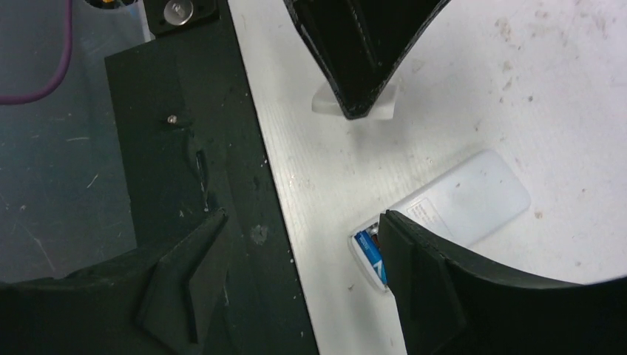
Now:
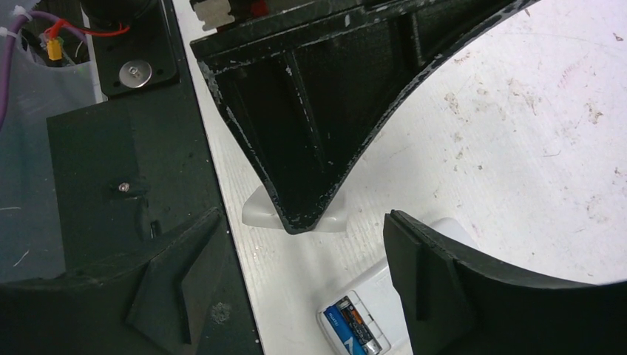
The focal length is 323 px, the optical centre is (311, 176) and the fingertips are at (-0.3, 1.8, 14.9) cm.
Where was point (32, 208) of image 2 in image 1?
[99, 138]
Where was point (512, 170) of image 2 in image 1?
[569, 101]
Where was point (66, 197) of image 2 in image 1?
[124, 128]
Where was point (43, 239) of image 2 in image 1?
[108, 165]
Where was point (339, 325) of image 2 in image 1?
[368, 249]
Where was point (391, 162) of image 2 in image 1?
[430, 94]
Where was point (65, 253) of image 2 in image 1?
[126, 177]
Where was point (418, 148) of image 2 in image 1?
[460, 79]
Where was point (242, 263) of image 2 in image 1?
[278, 190]
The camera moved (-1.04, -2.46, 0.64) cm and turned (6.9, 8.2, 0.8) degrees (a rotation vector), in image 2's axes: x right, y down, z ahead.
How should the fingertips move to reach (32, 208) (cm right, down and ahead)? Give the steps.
In image 1: (99, 138)
Lens distortion: small
Without the rotation = (99, 138) rotated by (-6.9, -8.2, -0.8) degrees = (27, 179)
Shift in y = 179 - 208 = -29 px
Pixels from centre = 179 - 176 = 3 px
Depth = (focal length * move down - pixels from centre * move ahead) / shift = (323 * (-2.46) - 3 * 0.64) / (-29) = (-794.58 - 1.92) / (-29) = -796.5 / (-29) = 27.5 cm
Right of the camera: about -24.1 cm
Down from the camera: about 2.8 cm
Offset = (right, down, depth) - fingertips = (-24.1, 2.8, 27.5) - (-0.3, 1.8, 14.9) = (-23.8, 1.0, 12.6) cm
Would the fingertips close on that exact spot? no
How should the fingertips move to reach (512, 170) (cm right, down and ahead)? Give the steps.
In image 1: (569, 101)
Lens distortion: small
Without the rotation = (569, 101) rotated by (-6.9, -8.2, -0.8) degrees = (496, 143)
Shift in y = 143 - 170 = -27 px
Pixels from centre = 143 - 176 = -33 px
Depth = (focal length * move down - pixels from centre * move ahead) / shift = (323 * (-2.46) - (-33) * 0.64) / (-27) = (-794.58 - (-21.12)) / (-27) = -773.46 / (-27) = 28.6 cm
Right of the camera: about 18.1 cm
Down from the camera: about -0.6 cm
Offset = (right, down, depth) - fingertips = (18.1, -0.6, 28.6) - (-0.3, 1.8, 14.9) = (18.4, -2.4, 13.7) cm
Would the fingertips close on that exact spot? no
